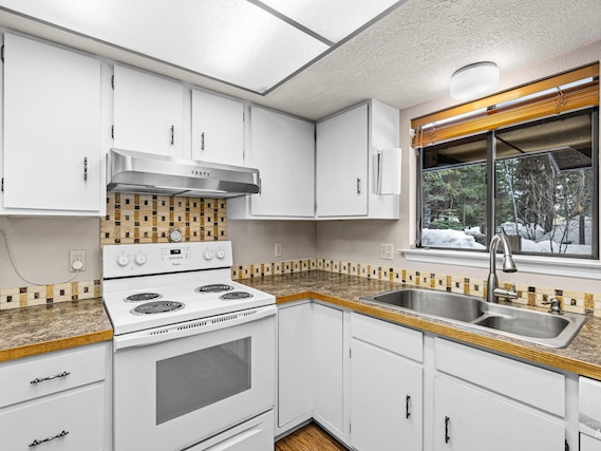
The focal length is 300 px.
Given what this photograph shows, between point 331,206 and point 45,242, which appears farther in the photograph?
point 331,206

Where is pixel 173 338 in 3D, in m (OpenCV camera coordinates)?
(-0.57, 0.51, 1.37)

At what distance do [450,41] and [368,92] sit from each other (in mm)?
625

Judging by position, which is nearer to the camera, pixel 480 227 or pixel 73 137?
pixel 73 137

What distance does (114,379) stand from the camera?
1.26m

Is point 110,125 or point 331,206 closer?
point 110,125

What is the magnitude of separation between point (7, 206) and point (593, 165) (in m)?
2.79

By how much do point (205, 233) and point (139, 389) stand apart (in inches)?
44.1

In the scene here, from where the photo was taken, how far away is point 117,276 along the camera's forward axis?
1.79 metres

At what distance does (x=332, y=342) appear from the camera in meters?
1.88

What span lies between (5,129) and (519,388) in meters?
2.35

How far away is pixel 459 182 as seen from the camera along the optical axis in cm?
209

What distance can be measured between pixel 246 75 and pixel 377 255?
1.56 m

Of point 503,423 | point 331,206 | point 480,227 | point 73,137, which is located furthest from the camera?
point 331,206

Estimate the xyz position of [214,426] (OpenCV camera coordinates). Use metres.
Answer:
(-0.42, 0.99, 1.50)

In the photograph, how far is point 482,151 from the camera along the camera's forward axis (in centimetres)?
197

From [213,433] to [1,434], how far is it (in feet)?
2.67

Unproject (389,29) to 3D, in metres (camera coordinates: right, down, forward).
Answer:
(0.39, -0.86, 1.34)

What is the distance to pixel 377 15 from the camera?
4.05 feet

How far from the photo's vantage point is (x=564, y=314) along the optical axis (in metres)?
1.46

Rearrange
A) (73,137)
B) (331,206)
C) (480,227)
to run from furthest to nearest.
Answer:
(331,206) > (480,227) > (73,137)

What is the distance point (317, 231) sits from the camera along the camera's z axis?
2.93 m

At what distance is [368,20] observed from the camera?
1.27 meters
